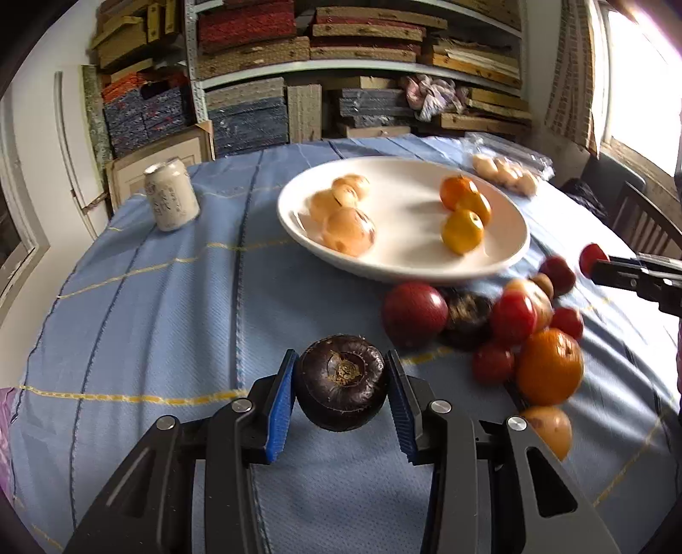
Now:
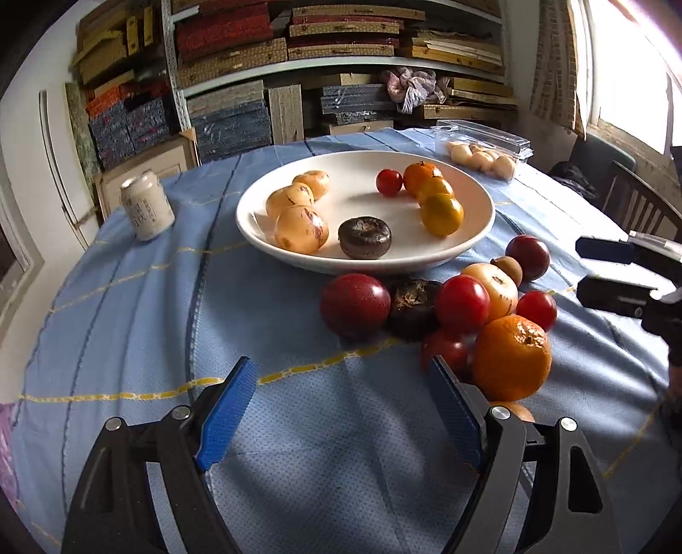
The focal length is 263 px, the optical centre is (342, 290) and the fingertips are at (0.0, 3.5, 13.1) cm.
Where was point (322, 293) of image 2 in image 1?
[383, 299]
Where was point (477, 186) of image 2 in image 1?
[509, 203]
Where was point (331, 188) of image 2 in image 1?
[372, 193]
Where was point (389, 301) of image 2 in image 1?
[447, 311]
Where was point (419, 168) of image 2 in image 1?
[457, 181]
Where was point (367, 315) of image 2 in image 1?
[427, 324]
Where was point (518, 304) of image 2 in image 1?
[552, 319]
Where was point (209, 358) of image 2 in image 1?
[254, 359]
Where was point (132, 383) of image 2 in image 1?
[157, 384]
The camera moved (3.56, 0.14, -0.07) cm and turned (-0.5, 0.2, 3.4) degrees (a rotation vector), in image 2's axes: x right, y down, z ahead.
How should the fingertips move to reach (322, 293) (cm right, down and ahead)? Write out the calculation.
Same point in image 1: (383, 299)
Lens distortion: small
Without the rotation = (383, 299) rotated by (0.5, -0.2, -3.4) degrees = (382, 294)
Parallax in x = 382 − 322 = 60 px
Pixels from centre = 382 − 342 = 40 px
Depth = (focal length × move right − pixels from centre × move ahead) / parallax = (263 × 3.56 − 40 × (-0.07)) / 60 = (936.28 − (-2.8)) / 60 = 939.08 / 60 = 15.7 cm
Right of the camera = (x − centre x) × depth / focal length = (322 − 342) × 15.7 / 263 = -1.2 cm
Down from the camera = (y − centre y) × depth / focal length = (293 − 290) × 15.7 / 263 = 0.2 cm
From the fingertips = (right, down, depth) − fingertips = (-1.2, 0.2, 15.7) − (0.0, 3.5, 13.1) = (-1.2, -3.3, 2.6) cm
Between the fingers? no
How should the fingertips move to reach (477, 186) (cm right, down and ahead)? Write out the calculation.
Same point in image 1: (509, 203)
Lens distortion: too large to triangulate
Depth by eye ≈ 24.1 cm
Right of the camera ≈ 14.6 cm
Down from the camera ≈ -11.3 cm
From the fingertips = (right, down, depth) − fingertips = (14.6, -11.3, 24.1) − (0.0, 3.5, 13.1) = (14.6, -14.8, 11.0) cm
Between the fingers? no
